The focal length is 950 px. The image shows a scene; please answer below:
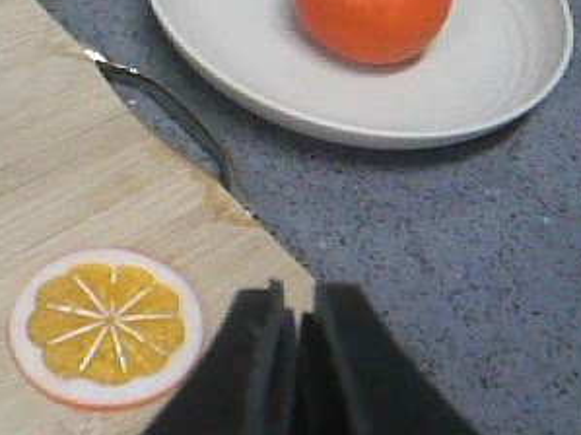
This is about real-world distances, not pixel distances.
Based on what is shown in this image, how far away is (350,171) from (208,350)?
28.5 cm

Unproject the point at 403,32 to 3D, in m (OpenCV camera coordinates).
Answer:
(0.048, -0.079, 0.398)

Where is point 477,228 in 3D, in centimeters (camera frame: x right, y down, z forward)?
(7.3, 0.4, 37.6)

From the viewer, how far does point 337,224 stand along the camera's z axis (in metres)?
0.365

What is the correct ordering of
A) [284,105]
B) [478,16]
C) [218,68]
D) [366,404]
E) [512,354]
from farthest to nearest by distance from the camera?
[478,16], [218,68], [284,105], [512,354], [366,404]

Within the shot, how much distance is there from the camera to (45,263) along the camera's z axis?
310 mm

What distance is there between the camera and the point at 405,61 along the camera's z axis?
43.4cm

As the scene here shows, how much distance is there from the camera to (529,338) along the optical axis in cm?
34.6

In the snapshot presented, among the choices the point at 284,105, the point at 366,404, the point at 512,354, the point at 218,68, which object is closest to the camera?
the point at 366,404

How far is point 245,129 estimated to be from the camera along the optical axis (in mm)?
390

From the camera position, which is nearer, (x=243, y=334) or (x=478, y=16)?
(x=243, y=334)

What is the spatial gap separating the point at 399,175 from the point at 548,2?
13.0cm

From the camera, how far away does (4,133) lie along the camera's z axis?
342 millimetres

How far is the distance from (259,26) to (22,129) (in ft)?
0.434

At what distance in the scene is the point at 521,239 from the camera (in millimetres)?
376

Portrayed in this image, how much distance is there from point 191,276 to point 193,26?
14.5cm

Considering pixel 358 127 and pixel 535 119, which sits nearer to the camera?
pixel 358 127

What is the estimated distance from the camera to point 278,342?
10.9 cm

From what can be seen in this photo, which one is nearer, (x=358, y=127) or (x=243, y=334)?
(x=243, y=334)

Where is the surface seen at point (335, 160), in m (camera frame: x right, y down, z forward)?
(0.018, -0.023, 0.388)

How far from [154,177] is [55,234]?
42mm

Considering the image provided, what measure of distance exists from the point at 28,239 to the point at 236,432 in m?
0.244

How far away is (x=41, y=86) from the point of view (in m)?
0.360
